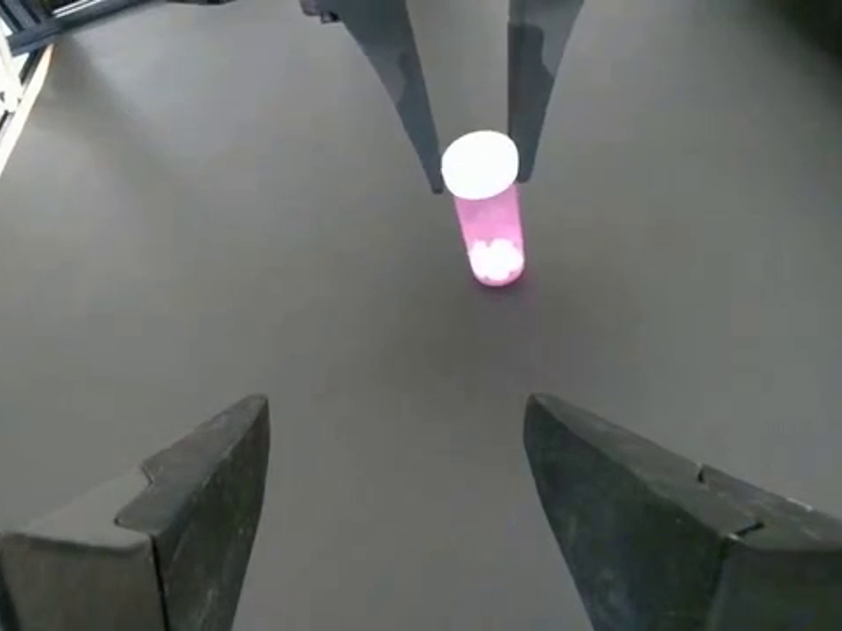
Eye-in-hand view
- Is the pink bottle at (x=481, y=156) right of the gripper or left of it?
- right
- To line the tool tip up with the pink bottle, do you move up or down in the image?
- up
- Approach-axis distance from fingertips to the pink bottle, please.
- approx. 11.2 cm
